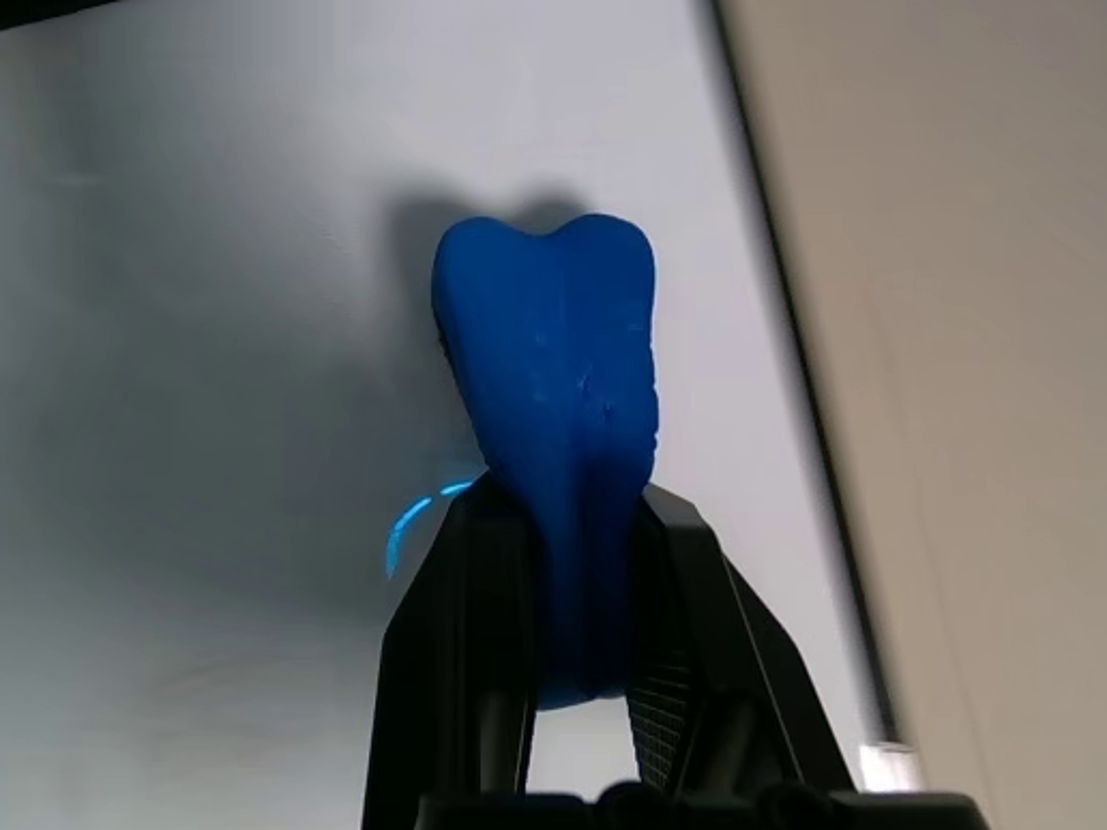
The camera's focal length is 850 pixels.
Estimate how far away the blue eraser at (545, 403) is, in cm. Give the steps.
Physical size ≈ 6.8 cm
Endpoints: (543, 235), (550, 709)
Apparent size = √((550 − 543)² + (709 − 235)²) = 474 px
Distance from the camera = focal length × physical size ÷ apparent size = 850 × 6.8 ÷ 474 = 12.2 cm
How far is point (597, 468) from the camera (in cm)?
11.8
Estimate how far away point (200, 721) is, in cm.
16.6
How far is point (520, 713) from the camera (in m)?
0.086
